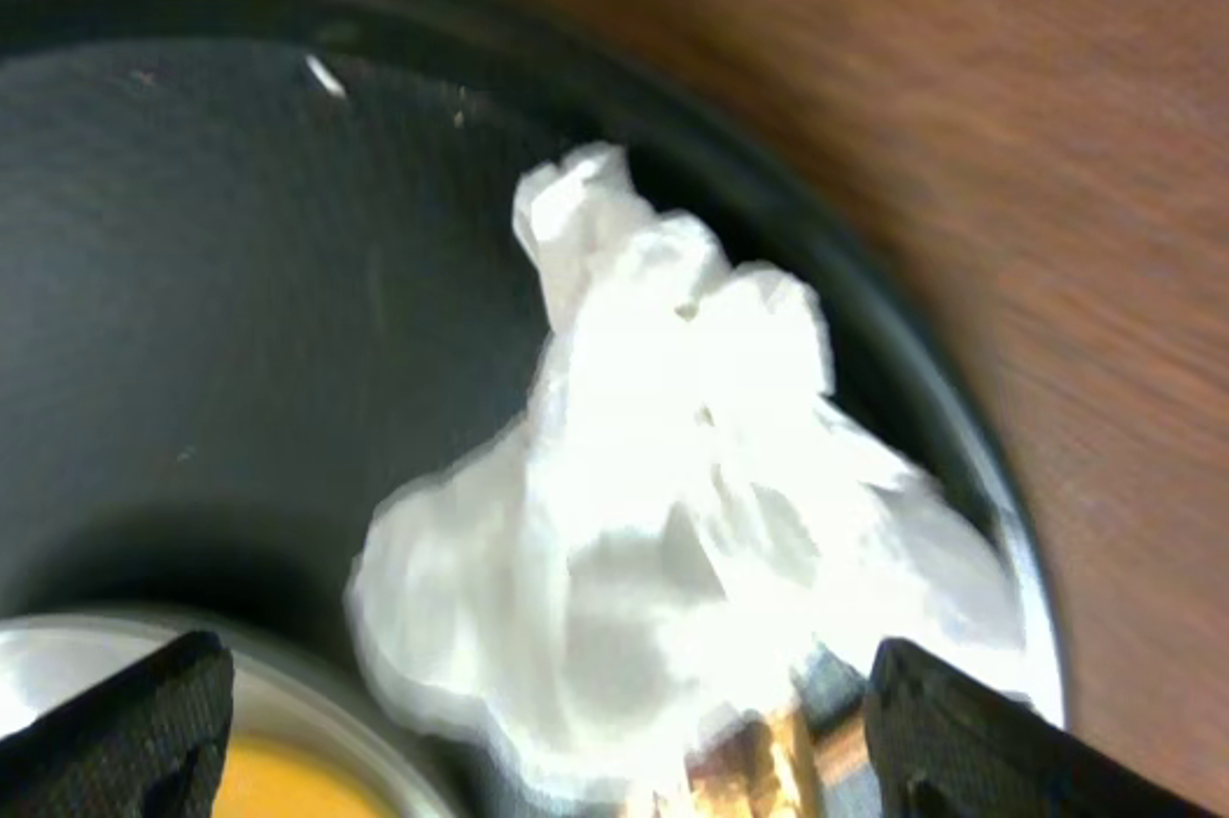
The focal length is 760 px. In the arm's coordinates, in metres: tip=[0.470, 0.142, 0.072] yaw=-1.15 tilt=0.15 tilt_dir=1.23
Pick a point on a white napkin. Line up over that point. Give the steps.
White napkin: pixel (682, 530)
Where the gripper would land: (562, 556)
Offset right in the image ~ 0.019 m
Offset up in the image ~ 0.003 m
Image right, in the arm's axes = (cos(yaw), sin(yaw)) = (cos(-1.15), sin(-1.15)) = (0.408, -0.913)
Image up, in the arm's axes = (-sin(yaw), cos(yaw)) = (0.913, 0.408)
Move = offset right * image right + offset up * image up = 0.019 * (0.408, -0.913) + 0.003 * (0.913, 0.408) = (0.010, -0.016) m
New position = tip + move = (0.470, 0.142) + (0.010, -0.016) = (0.480, 0.126) m
Distance to move = sqrt(0.010**2 + (-0.016)**2) = 0.019 m
Lined up to begin with (within 0.02 m)? 0.019 < 0.02, so yes
